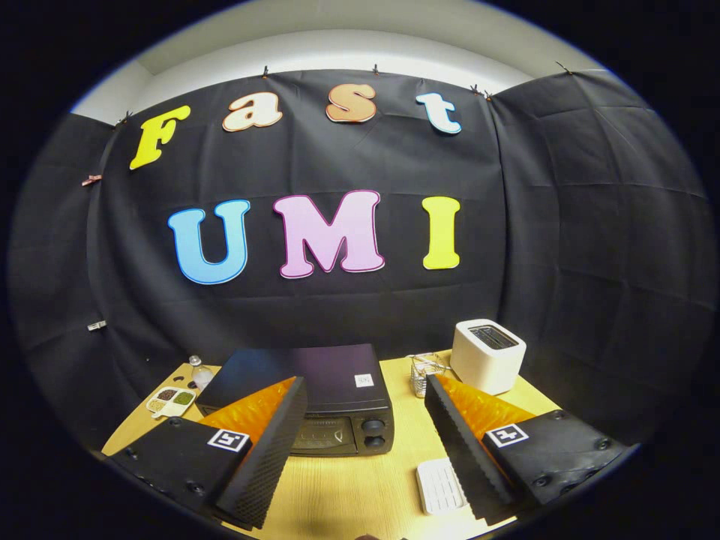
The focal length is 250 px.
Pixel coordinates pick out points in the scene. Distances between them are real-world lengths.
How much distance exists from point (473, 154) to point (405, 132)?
1.098 feet

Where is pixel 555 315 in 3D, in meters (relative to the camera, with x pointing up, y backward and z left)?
(-0.213, -0.794, -0.843)

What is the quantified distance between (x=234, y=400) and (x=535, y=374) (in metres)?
1.227

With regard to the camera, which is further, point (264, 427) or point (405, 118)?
point (405, 118)

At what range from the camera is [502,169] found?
0.931 m

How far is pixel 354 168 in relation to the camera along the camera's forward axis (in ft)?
2.681

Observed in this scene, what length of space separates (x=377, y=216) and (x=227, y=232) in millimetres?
527

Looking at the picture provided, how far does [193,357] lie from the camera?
0.442m

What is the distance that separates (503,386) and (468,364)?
0.399ft

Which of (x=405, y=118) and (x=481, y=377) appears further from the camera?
(x=405, y=118)

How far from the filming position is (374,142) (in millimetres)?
825

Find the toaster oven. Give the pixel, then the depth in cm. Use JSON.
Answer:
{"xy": [332, 408], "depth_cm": 30.0}

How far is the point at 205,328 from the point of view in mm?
742

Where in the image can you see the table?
[355, 487]

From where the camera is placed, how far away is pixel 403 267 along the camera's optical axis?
0.877m

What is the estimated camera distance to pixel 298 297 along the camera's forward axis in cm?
82.0

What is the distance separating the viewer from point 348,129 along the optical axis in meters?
0.797

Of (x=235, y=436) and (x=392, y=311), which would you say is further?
(x=392, y=311)

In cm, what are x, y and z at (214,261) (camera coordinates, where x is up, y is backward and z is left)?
(4.0, -74.9, 50.4)
